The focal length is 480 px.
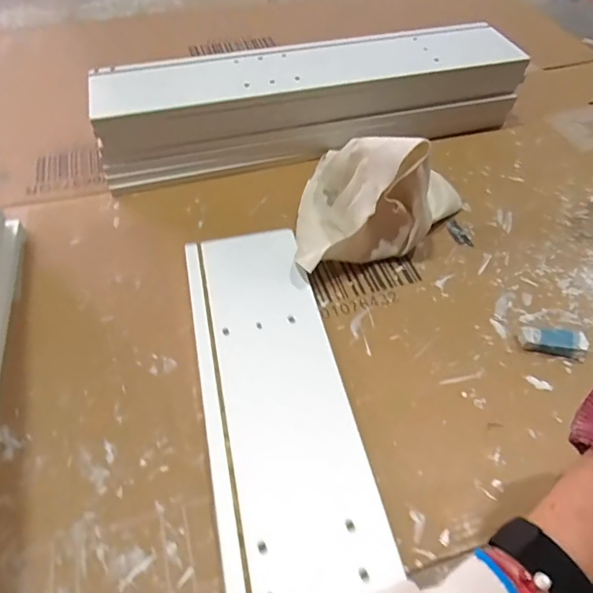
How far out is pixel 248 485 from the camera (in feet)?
1.194

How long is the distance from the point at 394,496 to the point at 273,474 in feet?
0.313

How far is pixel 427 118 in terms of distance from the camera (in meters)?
0.647

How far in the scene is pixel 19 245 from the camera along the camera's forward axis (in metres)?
0.533

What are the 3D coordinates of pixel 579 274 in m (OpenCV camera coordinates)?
(0.305, -0.024, 0.515)

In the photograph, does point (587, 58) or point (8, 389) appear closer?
point (8, 389)

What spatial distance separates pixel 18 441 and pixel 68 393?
0.170 ft

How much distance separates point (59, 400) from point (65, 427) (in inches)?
1.09

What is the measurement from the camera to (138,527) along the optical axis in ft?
1.159

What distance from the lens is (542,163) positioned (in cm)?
64.0

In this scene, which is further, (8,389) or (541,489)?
(8,389)

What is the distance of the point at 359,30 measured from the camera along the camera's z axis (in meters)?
1.021

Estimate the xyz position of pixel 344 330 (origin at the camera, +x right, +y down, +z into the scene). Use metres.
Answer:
(0.047, 0.033, 0.468)

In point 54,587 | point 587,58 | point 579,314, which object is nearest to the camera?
point 54,587

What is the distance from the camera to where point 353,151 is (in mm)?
499

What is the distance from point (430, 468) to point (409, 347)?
0.116 meters

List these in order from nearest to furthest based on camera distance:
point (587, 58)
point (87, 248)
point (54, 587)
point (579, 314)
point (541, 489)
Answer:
point (54, 587)
point (541, 489)
point (579, 314)
point (87, 248)
point (587, 58)

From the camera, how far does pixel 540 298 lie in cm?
49.3

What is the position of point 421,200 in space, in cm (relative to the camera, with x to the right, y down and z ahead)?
(12.7, -9.7, 48.4)

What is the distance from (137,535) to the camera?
0.350 m

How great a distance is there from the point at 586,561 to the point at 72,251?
52.1 centimetres

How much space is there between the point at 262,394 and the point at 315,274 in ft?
0.520

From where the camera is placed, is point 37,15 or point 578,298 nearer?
point 578,298
